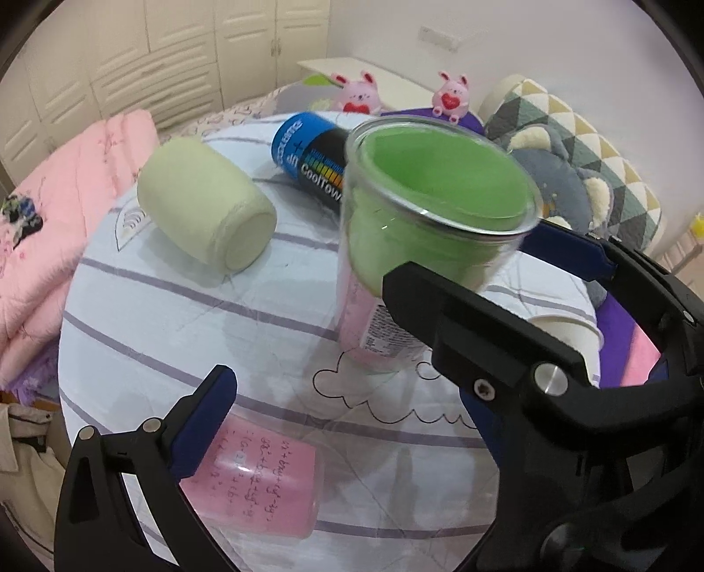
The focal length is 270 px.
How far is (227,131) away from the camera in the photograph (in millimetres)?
276

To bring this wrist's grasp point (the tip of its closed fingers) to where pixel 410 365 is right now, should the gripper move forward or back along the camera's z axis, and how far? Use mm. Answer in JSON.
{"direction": "forward", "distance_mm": 39}

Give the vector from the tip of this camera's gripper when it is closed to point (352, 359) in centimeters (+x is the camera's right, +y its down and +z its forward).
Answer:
(0.5, 0.9, 3.7)

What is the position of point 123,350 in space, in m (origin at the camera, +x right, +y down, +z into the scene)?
(-0.165, 0.045, 0.147)

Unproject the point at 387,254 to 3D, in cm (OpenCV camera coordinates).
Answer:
(1.2, -1.0, 7.8)

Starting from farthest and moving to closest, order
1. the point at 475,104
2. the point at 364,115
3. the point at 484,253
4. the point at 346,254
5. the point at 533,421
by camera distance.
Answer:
the point at 475,104 → the point at 364,115 → the point at 346,254 → the point at 484,253 → the point at 533,421

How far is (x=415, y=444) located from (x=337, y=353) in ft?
0.253

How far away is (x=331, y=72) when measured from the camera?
3.386 ft

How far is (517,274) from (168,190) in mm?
292

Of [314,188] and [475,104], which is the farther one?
[475,104]

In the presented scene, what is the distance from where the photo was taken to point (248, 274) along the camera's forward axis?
0.623ft

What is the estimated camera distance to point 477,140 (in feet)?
0.268

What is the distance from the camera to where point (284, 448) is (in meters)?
0.101

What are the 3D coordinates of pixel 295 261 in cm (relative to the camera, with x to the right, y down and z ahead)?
(-3.8, -2.1, 19.9)

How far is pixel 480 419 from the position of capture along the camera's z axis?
0.081 metres

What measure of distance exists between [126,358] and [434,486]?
22.8 cm

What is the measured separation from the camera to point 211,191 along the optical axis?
0.147 meters

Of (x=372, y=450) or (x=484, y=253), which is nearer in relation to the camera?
(x=484, y=253)

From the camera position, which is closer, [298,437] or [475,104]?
[298,437]

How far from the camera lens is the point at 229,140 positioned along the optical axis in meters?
0.267

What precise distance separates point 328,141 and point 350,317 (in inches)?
5.63

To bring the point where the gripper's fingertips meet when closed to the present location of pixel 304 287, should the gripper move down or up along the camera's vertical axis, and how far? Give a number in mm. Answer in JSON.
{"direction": "up", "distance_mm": 36}

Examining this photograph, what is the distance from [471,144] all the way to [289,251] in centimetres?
15.2

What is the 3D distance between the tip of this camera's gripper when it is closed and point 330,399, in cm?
4.1

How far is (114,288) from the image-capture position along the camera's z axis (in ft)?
0.550

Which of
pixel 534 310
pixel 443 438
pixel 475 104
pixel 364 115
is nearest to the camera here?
pixel 443 438

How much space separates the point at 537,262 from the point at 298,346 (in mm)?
244
